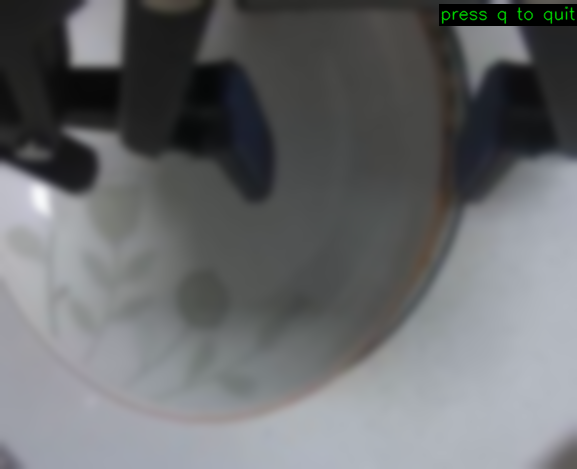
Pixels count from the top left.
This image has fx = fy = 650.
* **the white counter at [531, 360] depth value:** 21.0 centimetres.
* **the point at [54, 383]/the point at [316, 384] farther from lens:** The point at [54, 383].
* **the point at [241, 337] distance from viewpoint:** 22.5 centimetres.
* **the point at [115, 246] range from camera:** 25.5 centimetres.
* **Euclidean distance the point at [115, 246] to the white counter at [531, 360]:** 16.4 centimetres.
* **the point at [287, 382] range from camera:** 20.0 centimetres.
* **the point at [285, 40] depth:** 22.0 centimetres.
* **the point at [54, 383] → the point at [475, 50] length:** 24.7 centimetres.
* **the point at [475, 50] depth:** 20.2 centimetres.
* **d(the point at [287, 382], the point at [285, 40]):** 11.6 centimetres.
